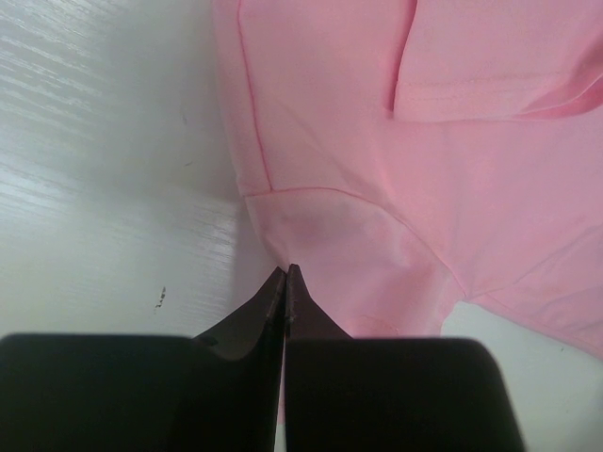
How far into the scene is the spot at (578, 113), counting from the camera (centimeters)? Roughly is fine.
21 cm
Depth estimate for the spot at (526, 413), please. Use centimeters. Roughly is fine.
38 cm
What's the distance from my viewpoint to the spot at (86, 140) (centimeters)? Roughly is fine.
13 cm
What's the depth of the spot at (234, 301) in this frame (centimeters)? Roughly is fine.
19 cm
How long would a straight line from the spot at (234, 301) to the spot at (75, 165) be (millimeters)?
94 mm
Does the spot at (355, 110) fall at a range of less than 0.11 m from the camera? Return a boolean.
False
